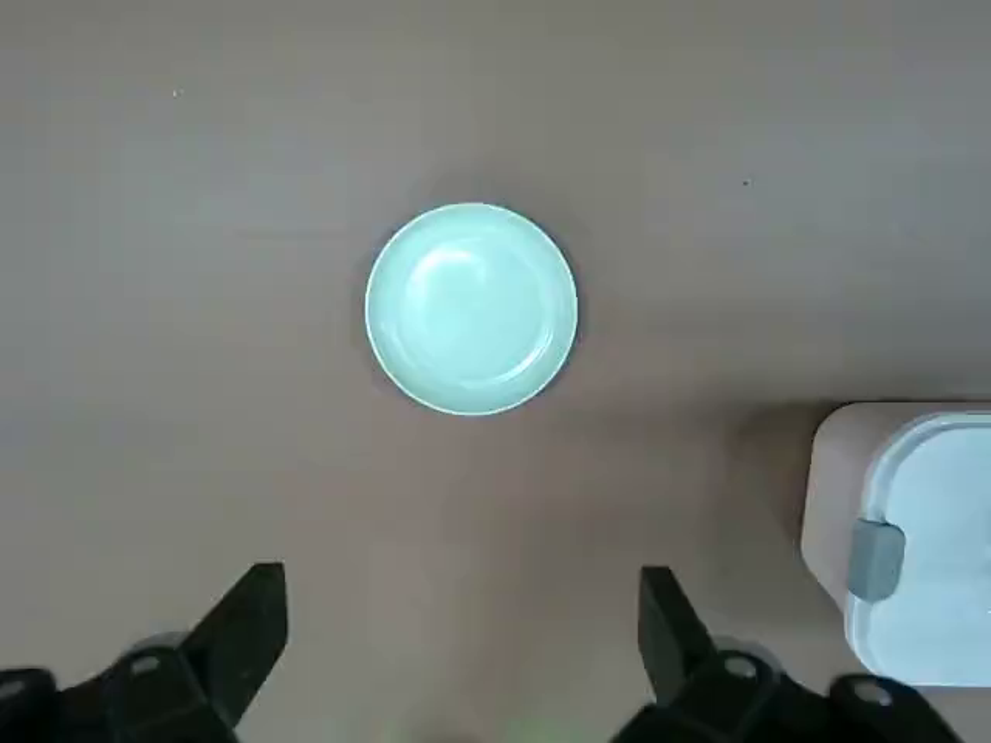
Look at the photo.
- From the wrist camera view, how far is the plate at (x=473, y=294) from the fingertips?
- approx. 0.441 metres
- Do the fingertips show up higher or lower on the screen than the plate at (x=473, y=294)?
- lower
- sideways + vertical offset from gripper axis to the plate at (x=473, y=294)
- 0.023 metres to the left, then 0.078 metres up
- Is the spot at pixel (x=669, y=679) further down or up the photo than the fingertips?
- down
